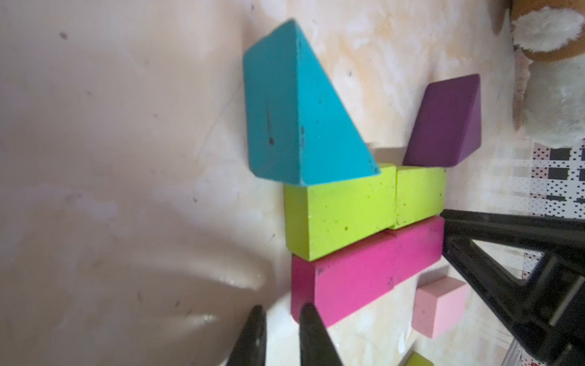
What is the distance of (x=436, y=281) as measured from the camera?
206 millimetres

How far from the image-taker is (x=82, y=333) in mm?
62

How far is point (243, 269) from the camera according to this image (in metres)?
0.091

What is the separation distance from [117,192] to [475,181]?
0.954 ft

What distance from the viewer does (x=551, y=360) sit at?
12.6 centimetres

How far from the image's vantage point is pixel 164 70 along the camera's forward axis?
0.223ft

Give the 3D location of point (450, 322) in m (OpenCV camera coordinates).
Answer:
(0.123, 0.101, 0.195)

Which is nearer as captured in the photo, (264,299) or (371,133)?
(264,299)

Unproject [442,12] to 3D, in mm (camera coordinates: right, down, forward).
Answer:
(102, -109, 170)

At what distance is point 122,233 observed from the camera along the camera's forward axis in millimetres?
65

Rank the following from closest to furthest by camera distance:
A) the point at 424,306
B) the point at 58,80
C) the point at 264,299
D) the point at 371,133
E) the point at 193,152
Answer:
1. the point at 58,80
2. the point at 193,152
3. the point at 264,299
4. the point at 371,133
5. the point at 424,306

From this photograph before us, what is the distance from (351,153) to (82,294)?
0.085 metres

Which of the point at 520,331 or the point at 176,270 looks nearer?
the point at 176,270

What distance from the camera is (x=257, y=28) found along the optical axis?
0.085m

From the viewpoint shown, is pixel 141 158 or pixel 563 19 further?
pixel 563 19

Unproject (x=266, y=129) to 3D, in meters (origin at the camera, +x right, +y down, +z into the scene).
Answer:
(-0.008, -0.016, 0.076)

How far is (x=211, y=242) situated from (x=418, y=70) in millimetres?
157

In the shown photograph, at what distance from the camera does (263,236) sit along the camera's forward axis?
0.095 m

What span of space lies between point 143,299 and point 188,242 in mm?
19

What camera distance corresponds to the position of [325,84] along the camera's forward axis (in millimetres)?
69

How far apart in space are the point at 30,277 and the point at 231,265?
0.172 ft

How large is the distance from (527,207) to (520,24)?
1.064ft

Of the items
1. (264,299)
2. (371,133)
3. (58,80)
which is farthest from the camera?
(371,133)
